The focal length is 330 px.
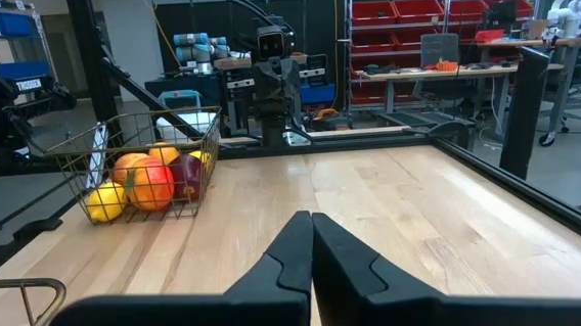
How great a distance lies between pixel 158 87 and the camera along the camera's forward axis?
249.4 centimetres

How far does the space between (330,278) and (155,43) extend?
449.8 cm

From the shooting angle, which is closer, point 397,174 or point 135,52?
point 397,174

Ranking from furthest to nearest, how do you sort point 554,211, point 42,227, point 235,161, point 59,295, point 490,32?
point 490,32
point 235,161
point 42,227
point 554,211
point 59,295

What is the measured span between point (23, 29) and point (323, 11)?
338.0cm

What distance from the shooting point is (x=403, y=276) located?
65 millimetres

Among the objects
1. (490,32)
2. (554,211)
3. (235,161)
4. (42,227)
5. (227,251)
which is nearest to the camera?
(227,251)

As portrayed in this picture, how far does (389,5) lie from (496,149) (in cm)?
209.4

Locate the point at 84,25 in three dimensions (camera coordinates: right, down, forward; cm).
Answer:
(-40.8, -27.3, 64.5)

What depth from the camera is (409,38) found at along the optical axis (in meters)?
4.091

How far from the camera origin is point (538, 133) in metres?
3.610

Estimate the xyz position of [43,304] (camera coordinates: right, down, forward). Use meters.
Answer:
(-0.260, 0.149, 0.337)

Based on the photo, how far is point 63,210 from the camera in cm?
53.9

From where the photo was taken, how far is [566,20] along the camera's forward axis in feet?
10.985

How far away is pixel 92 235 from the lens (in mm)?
465

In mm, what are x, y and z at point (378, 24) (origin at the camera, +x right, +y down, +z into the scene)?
(1060, -1669, 4004)

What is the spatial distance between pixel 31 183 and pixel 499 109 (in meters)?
4.759

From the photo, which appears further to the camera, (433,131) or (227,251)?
(433,131)

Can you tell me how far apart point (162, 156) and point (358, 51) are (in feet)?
12.783

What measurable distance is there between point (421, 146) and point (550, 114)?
3693 millimetres

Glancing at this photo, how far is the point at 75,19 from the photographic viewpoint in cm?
63.8

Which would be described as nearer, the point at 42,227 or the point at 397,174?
the point at 42,227

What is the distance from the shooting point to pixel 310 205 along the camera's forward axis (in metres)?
0.521
